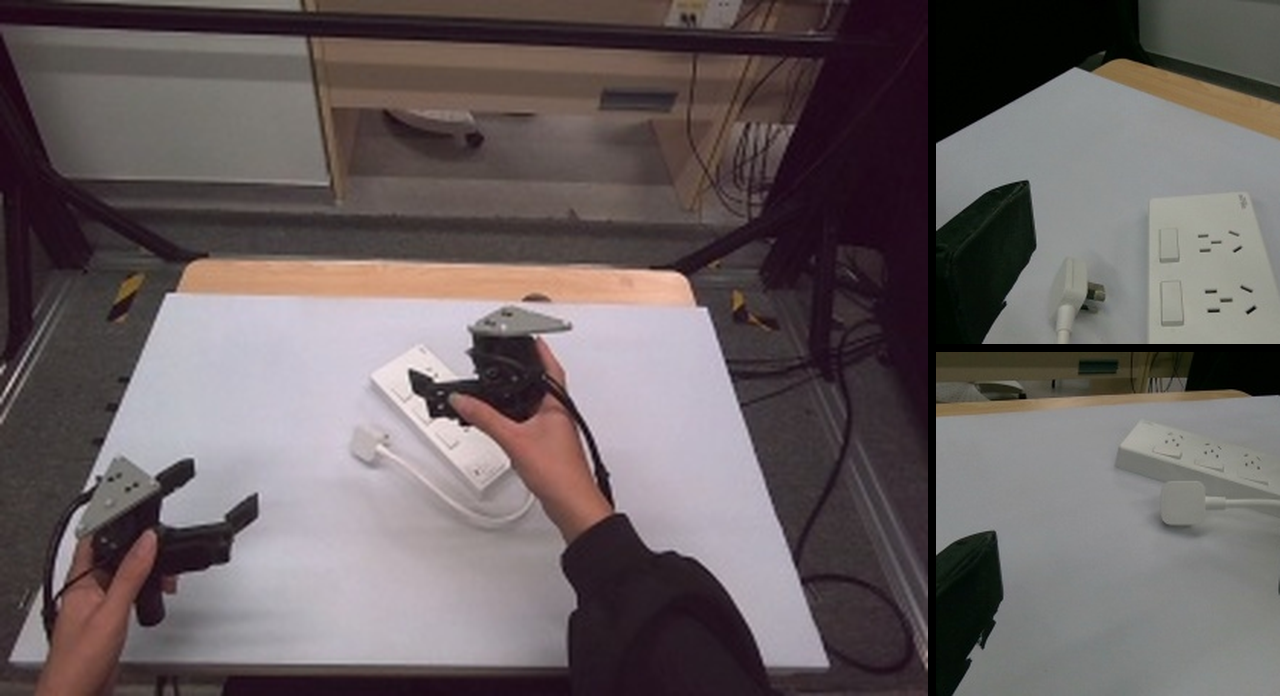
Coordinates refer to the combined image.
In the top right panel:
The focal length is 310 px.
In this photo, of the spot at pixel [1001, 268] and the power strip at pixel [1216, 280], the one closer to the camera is the spot at pixel [1001, 268].
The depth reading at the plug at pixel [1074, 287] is 211 mm.
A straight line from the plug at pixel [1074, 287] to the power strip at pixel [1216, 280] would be 95 mm long.
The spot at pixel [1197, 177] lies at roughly 308 mm from the camera.
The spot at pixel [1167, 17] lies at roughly 1554 mm from the camera.
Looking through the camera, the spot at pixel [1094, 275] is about 255 mm away.
